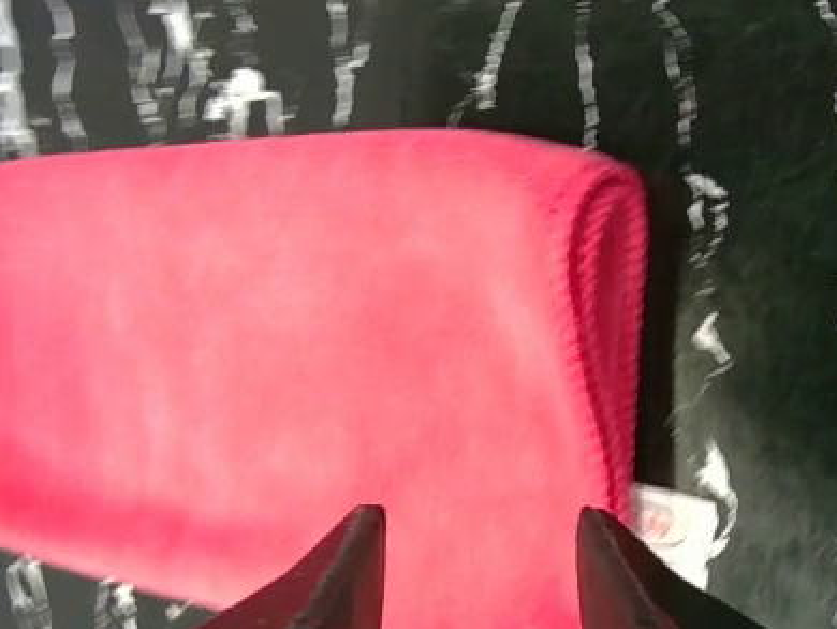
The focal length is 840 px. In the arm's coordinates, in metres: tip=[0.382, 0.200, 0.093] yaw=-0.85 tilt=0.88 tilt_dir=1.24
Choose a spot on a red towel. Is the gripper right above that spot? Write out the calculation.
Red towel: at (219, 344)
Where the gripper would land: (615, 469)
Offset right in the picture ≈ -0.136 m
Offset up in the picture ≈ 0.027 m
Picture right, in the arm's axes = (cos(yaw), sin(yaw)) = (cos(-0.85), sin(-0.85)) = (0.660, -0.751)
Picture up, in the arm's axes = (-sin(yaw), cos(yaw)) = (0.751, 0.660)
Move = offset right × picture right + offset up × picture up = -0.136 × (0.660, -0.751) + 0.027 × (0.751, 0.660) = (-0.069, 0.120) m
New position = tip + move = (0.382, 0.200) + (-0.069, 0.120) = (0.313, 0.320) m
Length of the move = √((-0.069)² + 0.120²) = 0.138 m
Lined up (within 0.02 m)? 0.138 ≥ 0.02, so no
